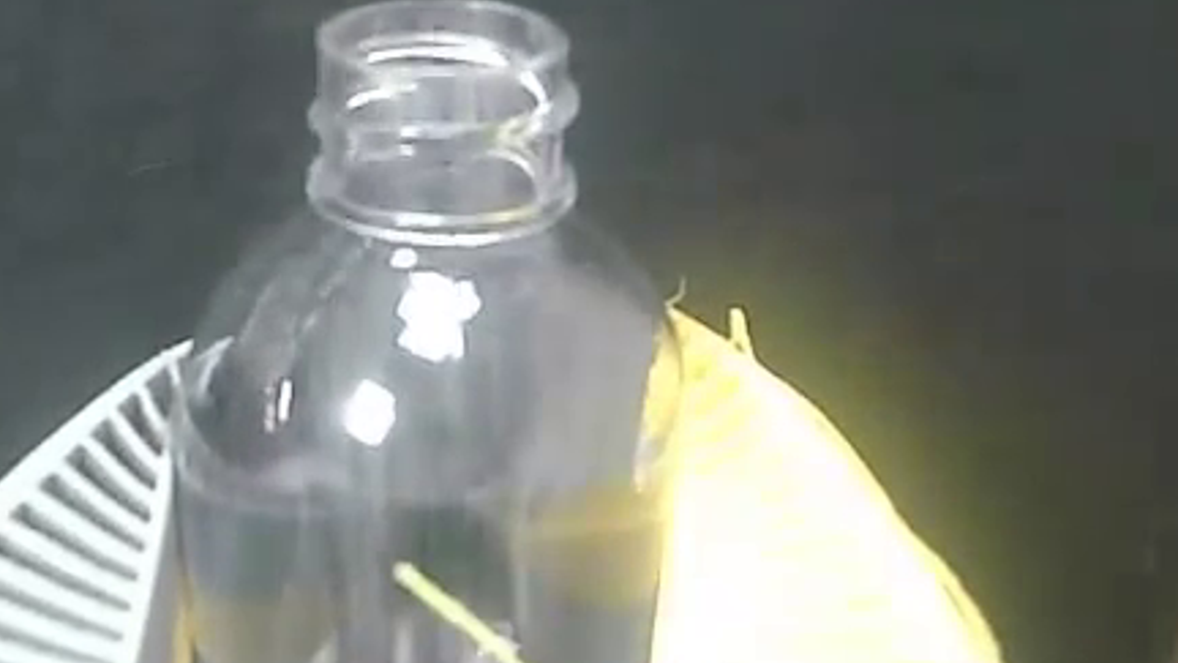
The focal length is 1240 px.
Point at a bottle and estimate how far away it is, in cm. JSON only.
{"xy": [421, 437], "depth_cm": 9.4}
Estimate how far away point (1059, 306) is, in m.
0.269
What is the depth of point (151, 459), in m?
0.102
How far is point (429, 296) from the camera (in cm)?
9.8
